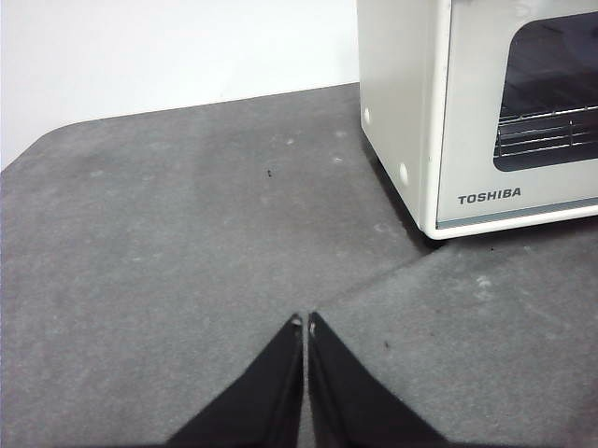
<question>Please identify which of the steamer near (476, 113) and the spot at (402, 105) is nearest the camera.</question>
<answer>the steamer near (476, 113)</answer>
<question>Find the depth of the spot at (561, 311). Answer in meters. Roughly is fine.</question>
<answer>0.26 m</answer>
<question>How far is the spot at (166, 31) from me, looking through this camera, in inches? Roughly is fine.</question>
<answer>24 in</answer>
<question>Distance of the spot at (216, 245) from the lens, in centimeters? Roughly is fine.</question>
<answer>36 cm</answer>
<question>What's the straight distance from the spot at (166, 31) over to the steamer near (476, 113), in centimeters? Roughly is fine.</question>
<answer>51 cm</answer>
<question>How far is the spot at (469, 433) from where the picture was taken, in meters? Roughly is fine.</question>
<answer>0.20 m</answer>
